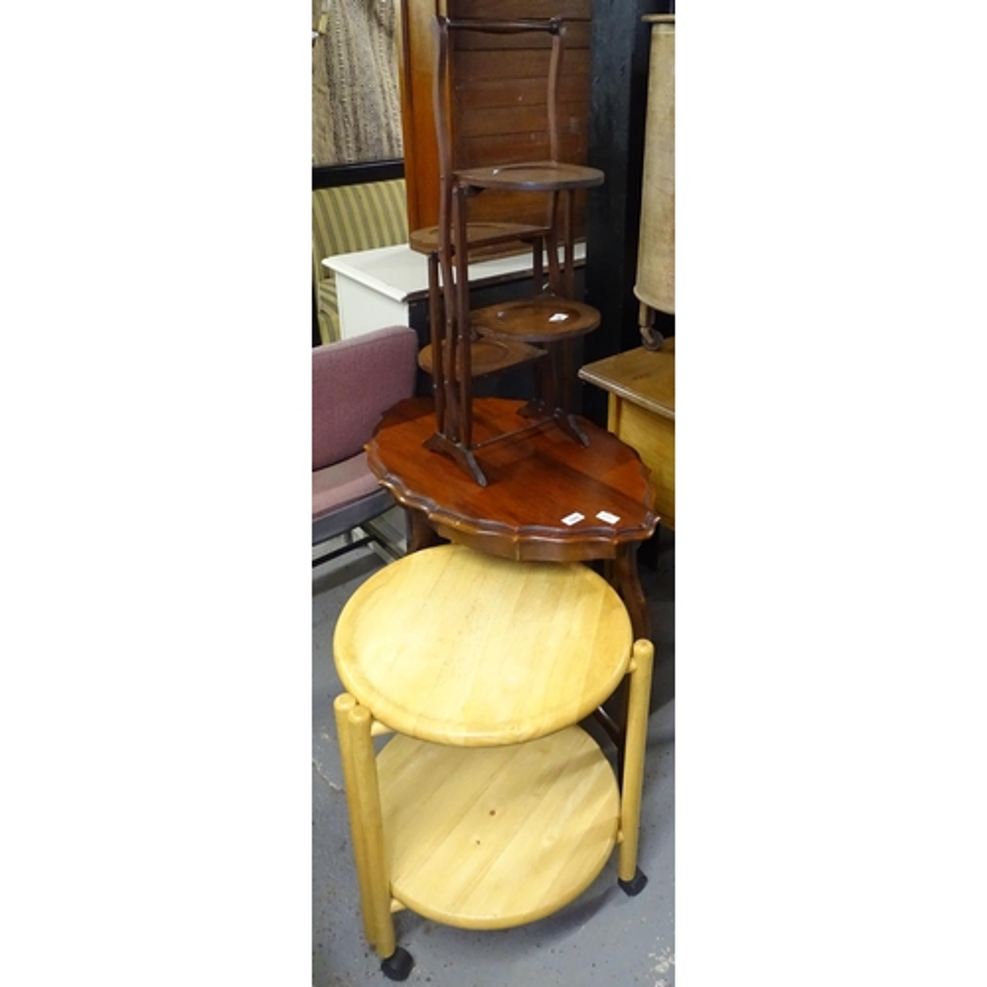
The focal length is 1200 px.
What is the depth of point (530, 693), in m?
2.03
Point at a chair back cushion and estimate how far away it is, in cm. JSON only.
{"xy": [358, 389], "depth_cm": 294.5}
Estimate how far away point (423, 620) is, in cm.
220.4
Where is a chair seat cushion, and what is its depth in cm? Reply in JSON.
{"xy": [342, 484], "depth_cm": 290.8}
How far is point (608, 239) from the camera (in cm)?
289.5
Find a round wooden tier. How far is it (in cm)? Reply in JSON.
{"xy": [480, 648], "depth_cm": 213.9}
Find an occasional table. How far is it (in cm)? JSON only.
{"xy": [522, 492], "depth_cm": 231.8}
